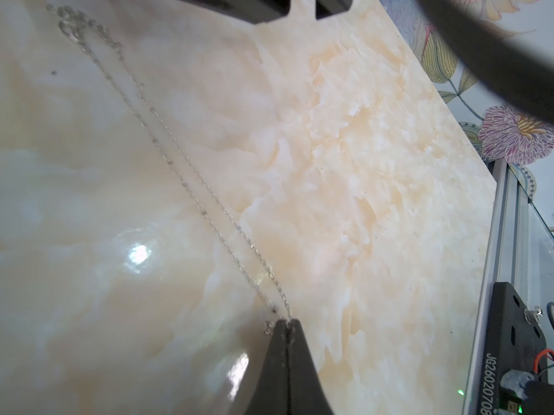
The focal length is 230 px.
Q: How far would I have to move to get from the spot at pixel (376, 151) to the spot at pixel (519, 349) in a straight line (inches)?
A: I'd say 7.2 inches.
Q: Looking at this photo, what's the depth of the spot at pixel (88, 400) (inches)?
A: Its depth is about 2.8 inches.
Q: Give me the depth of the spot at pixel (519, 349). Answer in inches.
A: Its depth is about 6.8 inches.
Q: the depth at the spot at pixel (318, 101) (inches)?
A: 6.1 inches from the camera.
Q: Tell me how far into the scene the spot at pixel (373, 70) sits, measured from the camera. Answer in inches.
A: Somewhere near 8.0 inches.
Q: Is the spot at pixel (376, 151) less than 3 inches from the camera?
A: No.
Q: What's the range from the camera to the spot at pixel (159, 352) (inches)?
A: Its depth is about 3.2 inches.
